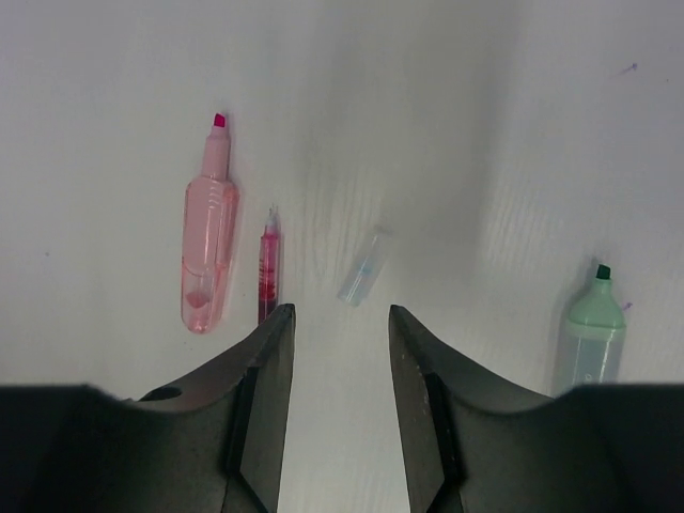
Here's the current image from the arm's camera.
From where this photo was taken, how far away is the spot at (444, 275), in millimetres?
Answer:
Around 200 mm.
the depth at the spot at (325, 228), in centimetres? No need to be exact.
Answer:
Around 21 cm.
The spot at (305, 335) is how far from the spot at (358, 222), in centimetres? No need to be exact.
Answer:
Around 7 cm.
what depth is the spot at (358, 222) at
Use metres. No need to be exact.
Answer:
Around 0.20 m.
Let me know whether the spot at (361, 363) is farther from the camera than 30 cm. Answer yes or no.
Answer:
No.
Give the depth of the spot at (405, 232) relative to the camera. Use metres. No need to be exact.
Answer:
Around 0.20 m.
